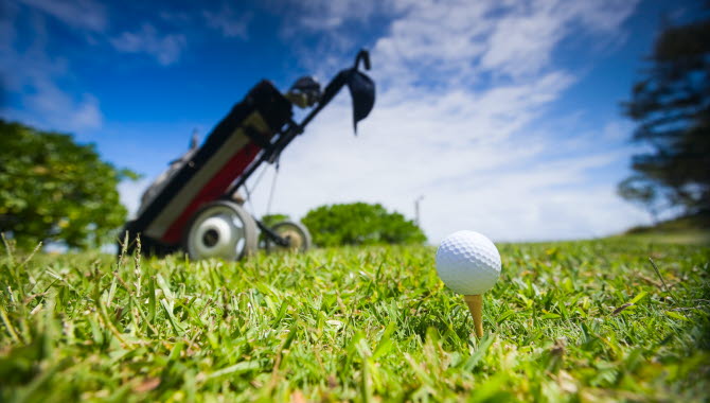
Operator: Depth reading at the white golf ball @ [467, 263]?
Robot: roughly 235 mm
Operator: If I drew a straight line from the golf tee @ [476, 312] to the white golf ball @ [467, 263], how long would it be?
Robot: roughly 31 mm
Operator: Which of the golf tee @ [476, 312] and the spot at [96, 327] is the camera farther from?
Robot: the golf tee @ [476, 312]
